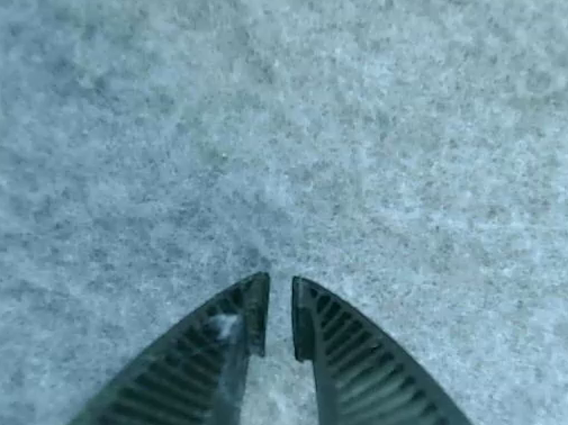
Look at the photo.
**the depth at the spot at [369, 401]? Reply in plain English.**
Its depth is about 87 millimeters.

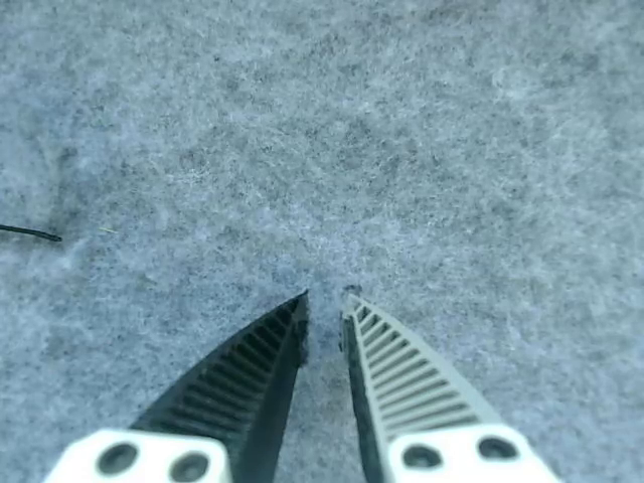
**the depth at the spot at [178, 307]? Reply in plain English.**
Its depth is about 139 millimeters.

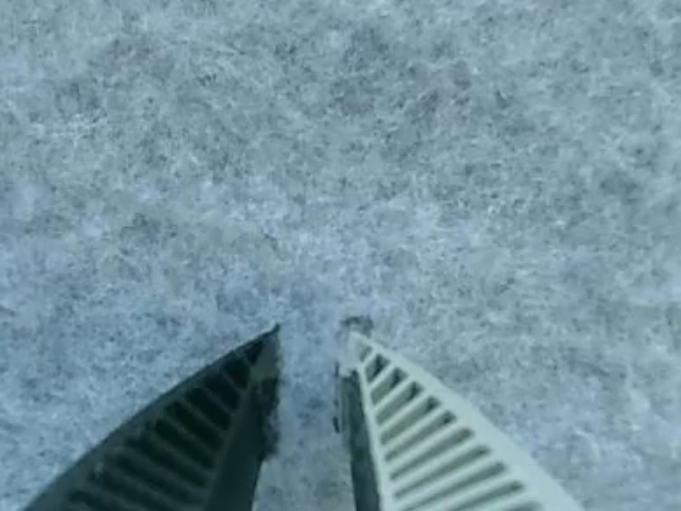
**the depth at the spot at [292, 16]? Reply in plain English.**
Its depth is about 136 millimeters.

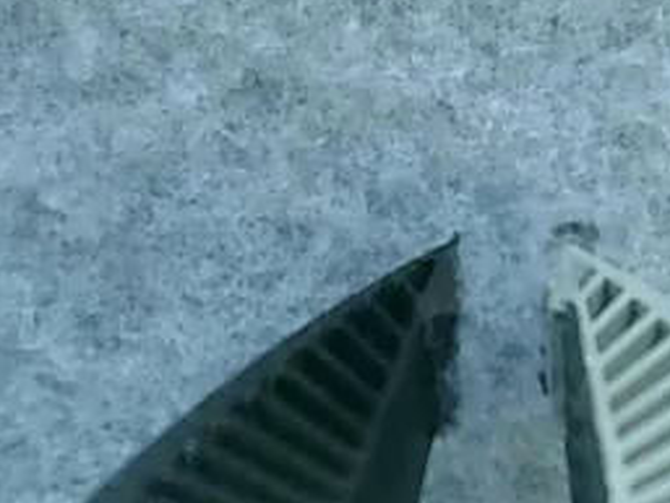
**the depth at the spot at [50, 181]? Reply in plain English.**
Its depth is about 146 millimeters.

